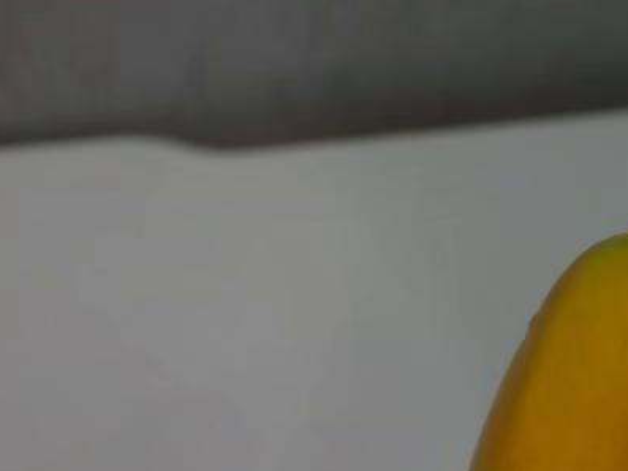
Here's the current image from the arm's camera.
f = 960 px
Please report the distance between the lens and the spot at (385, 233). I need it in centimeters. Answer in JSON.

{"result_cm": 43.3}

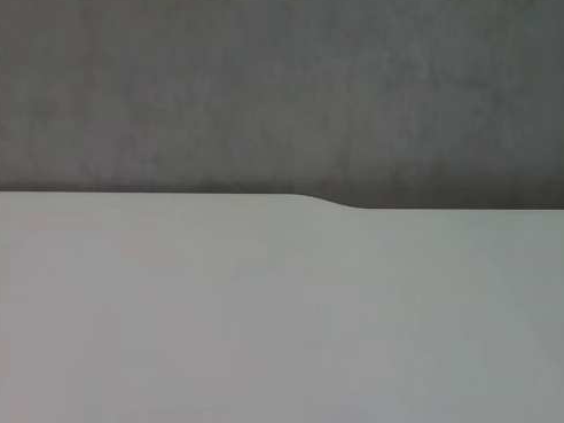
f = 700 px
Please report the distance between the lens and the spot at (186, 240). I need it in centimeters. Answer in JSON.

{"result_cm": 45.2}

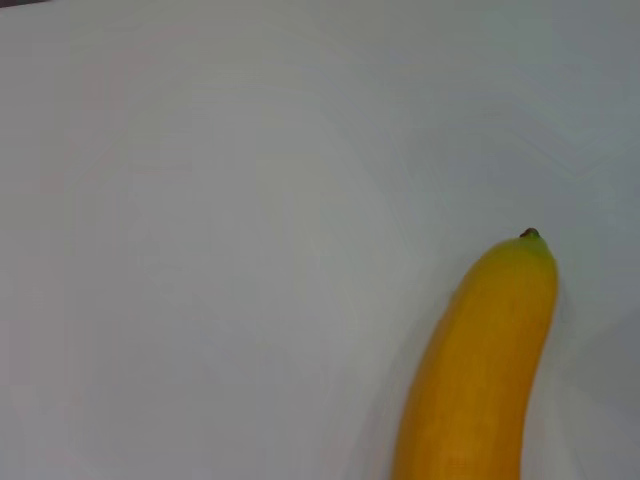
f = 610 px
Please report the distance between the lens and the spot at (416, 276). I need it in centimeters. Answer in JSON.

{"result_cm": 26.3}

